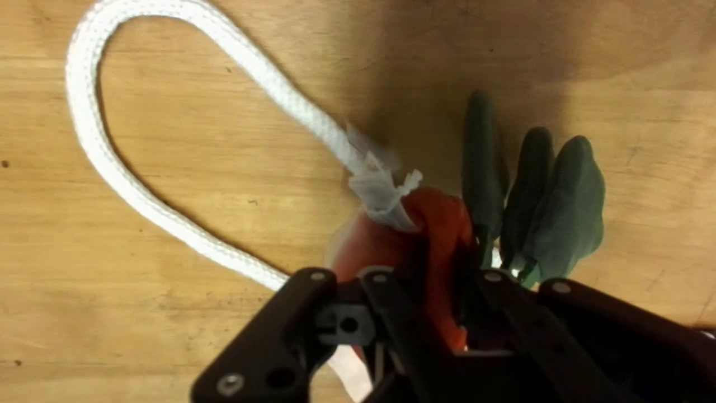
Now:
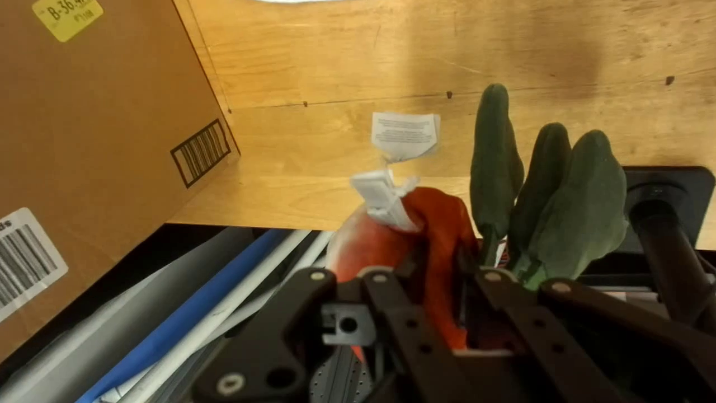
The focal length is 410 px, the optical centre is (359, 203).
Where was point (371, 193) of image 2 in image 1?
moved
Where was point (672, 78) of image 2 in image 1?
hidden
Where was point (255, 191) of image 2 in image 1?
out of view
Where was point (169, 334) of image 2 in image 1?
out of view
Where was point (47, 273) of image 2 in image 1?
out of view
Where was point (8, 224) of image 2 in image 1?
out of view
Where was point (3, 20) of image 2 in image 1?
out of view
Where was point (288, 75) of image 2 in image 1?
out of view
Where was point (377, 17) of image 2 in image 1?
out of view
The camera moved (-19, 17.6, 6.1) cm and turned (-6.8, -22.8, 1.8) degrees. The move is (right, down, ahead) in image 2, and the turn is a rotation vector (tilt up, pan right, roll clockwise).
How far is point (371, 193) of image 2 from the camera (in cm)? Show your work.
Same point in image 1: it moved, so can't triangulate
Estimated depth ≈ 15.6 cm
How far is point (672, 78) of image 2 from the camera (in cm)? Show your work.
Same point in image 1: hidden, so can't triangulate
Estimated depth ≈ 29.0 cm
